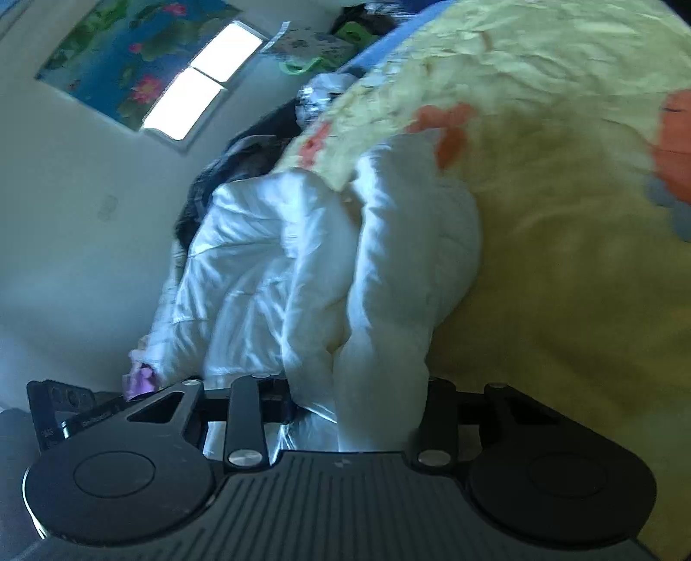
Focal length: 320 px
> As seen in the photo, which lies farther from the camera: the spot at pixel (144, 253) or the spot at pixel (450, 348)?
I'd go with the spot at pixel (144, 253).
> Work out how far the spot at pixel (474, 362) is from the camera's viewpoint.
I'd say 13.0 centimeters.
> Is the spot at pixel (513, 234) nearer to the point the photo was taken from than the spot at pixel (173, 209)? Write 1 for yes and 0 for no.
1
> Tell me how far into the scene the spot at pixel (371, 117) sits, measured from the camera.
37.8 centimeters or so.
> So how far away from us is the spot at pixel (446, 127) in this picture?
I'd estimate 22.5 centimeters.
